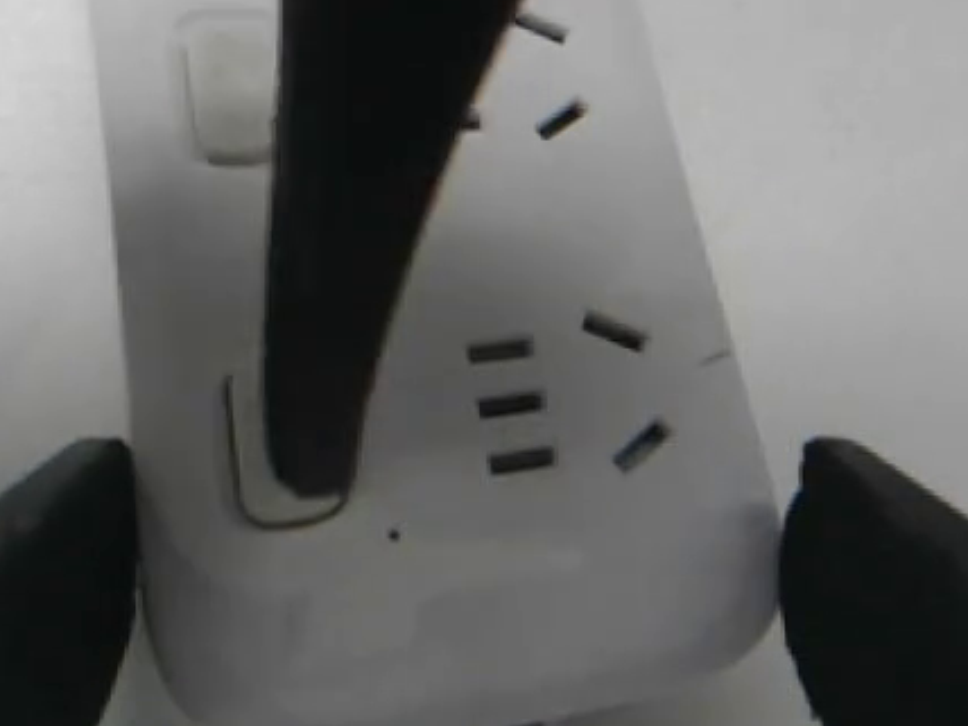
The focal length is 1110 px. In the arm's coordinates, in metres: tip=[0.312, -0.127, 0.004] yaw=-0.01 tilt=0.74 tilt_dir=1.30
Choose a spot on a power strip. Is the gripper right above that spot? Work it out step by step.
Power strip: at (485, 571)
Spot straight below the gripper: (472, 567)
Offset right in the picture ≈ 0.000 m
Offset up in the picture ≈ -0.001 m
Picture right, in the arm's axes = (cos(yaw), sin(yaw)) = (cos(-0.01), sin(-0.01)) = (1.000, -0.010)
Picture up, in the arm's axes = (-sin(yaw), cos(yaw)) = (0.010, 1.000)
Move = offset right · picture right + offset up · picture up = 0.000 · (1.000, -0.010) + (-0.001) · (0.010, 1.000) = (0.000, -0.001) m
Goal = tip + move = (0.312, -0.127) + (0.000, -0.001) = (0.312, -0.128) m
Length of the move = √(0.000² + (-0.001)²) = 0.001 m
Lined up (within 0.02 m)? 0.001 < 0.02, so yes
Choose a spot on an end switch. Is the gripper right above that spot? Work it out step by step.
End switch: at (247, 491)
Spot straight below the gripper: (472, 567)
Offset right in the picture ≈ -0.024 m
Offset up in the picture ≈ 0.006 m
Picture right, in the arm's axes = (cos(yaw), sin(yaw)) = (cos(-0.01), sin(-0.01)) = (1.000, -0.010)
Picture up, in the arm's axes = (-sin(yaw), cos(yaw)) = (0.010, 1.000)
Move = offset right · picture right + offset up · picture up = -0.024 · (1.000, -0.010) + 0.006 · (0.010, 1.000) = (-0.024, 0.006) m
Goal = tip + move = (0.312, -0.127) + (-0.024, 0.006) = (0.288, -0.121) m
Length of the move = √((-0.024)² + 0.006²) = 0.025 m
Lined up (within 0.02 m)? 0.025 ≥ 0.02, so no
